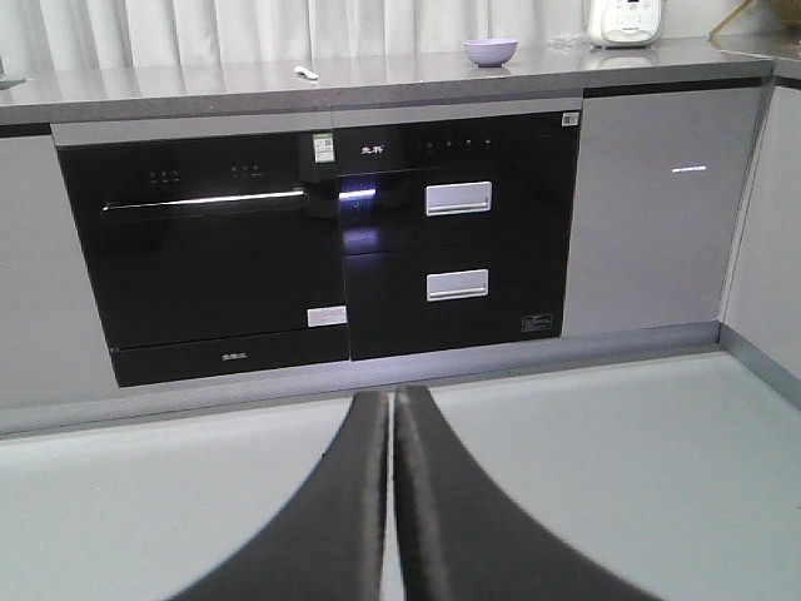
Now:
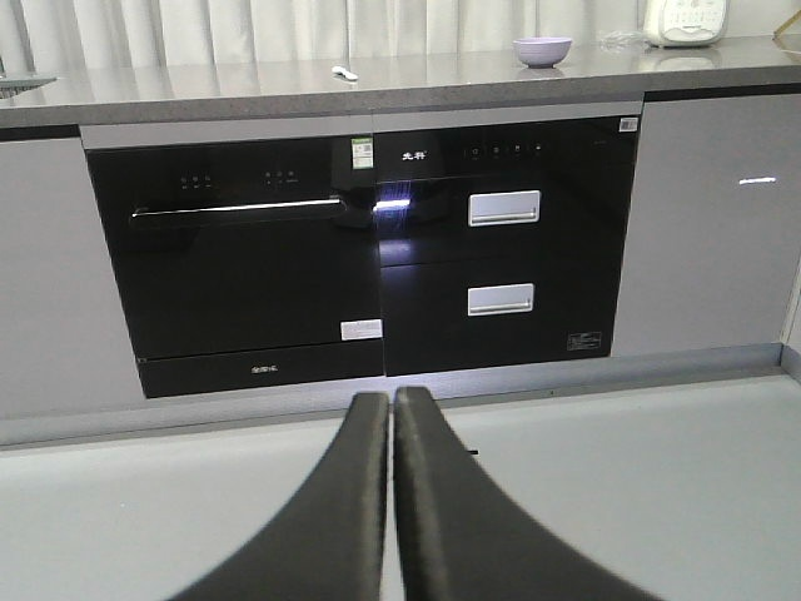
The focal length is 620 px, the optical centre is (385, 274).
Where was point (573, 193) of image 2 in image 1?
[522, 183]
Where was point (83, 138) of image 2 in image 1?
[54, 135]
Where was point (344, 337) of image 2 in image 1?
[311, 324]
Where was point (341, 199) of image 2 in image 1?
[304, 191]
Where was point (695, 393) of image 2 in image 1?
[640, 370]
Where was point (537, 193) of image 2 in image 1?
[488, 184]
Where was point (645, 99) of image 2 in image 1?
[584, 95]
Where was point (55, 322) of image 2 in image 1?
[29, 314]
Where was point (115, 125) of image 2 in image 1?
[86, 123]
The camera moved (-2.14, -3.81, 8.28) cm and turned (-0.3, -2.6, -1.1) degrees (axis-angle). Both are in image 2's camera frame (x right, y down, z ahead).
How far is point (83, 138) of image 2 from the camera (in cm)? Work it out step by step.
In image 1: (54, 135)
Lens distortion: small
Without the rotation = (54, 135) rotated by (0.3, 2.6, 1.1) degrees = (92, 129)
Shift in x = 92 - 83 = 9 px, too small to triangulate
Depth by eye ≈ 123.1 cm
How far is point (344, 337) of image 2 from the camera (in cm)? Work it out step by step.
In image 1: (311, 324)
Lens distortion: small
Without the rotation = (311, 324) rotated by (0.3, 2.6, 1.1) degrees = (339, 319)
Shift in y = 319 - 337 = -18 px
Pixels from centre = 319 - 274 = 45 px
Depth = (focal length * move down - pixels from centre * move ahead) / shift = (620 * (-3.81) - 45 * 8.28) / (-18) = (-2362.2 - 372.6) / (-18) = -2734.8 / (-18) = 151.9 cm
